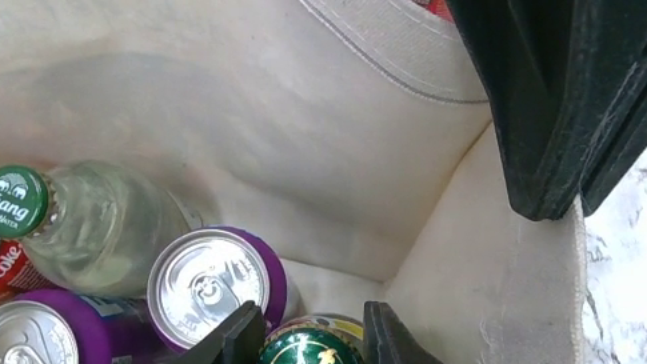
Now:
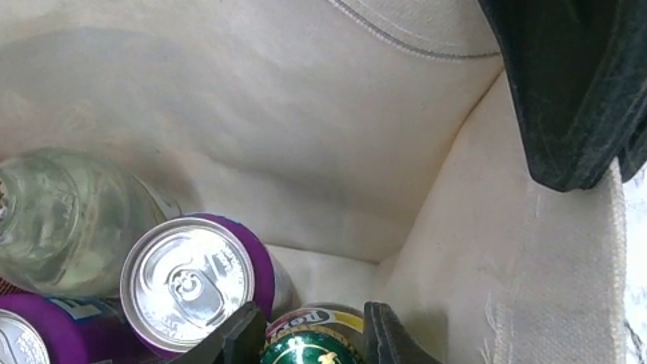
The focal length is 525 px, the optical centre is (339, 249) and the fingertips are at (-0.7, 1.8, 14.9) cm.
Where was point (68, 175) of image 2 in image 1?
[109, 185]
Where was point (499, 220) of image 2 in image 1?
[486, 248]
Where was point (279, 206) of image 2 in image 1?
[294, 223]
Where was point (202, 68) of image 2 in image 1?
[233, 96]
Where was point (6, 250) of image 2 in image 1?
[51, 249]
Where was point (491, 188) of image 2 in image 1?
[483, 217]
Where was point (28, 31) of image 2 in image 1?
[80, 52]
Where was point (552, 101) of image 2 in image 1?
[526, 145]
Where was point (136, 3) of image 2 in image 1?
[178, 34]
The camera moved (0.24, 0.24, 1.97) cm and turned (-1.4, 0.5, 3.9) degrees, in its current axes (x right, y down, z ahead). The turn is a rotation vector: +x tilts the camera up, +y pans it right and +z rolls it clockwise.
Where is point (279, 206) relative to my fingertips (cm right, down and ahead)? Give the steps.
Same point in image 1: (294, 223)
Lens distortion: small
With the camera's turn undone = (294, 223) rotated by (1.4, -0.5, -3.9) degrees = (287, 213)
Parallax in x = 287 − 279 = 8 px, too small to triangulate
Depth ≈ 30.4 cm
Right of the camera = (x − centre x) × depth ÷ focal length = (279 − 339) × 30.4 ÷ 525 = -3.5 cm
Down from the camera = (y − centre y) × depth ÷ focal length = (206 − 249) × 30.4 ÷ 525 = -2.5 cm
From the fingertips = (right, down, depth) − fingertips = (-3.5, -2.5, 30.4) − (-0.7, 1.8, 14.9) = (-2.8, -4.3, 15.5) cm
If I closed now, would that point be between the fingertips? no
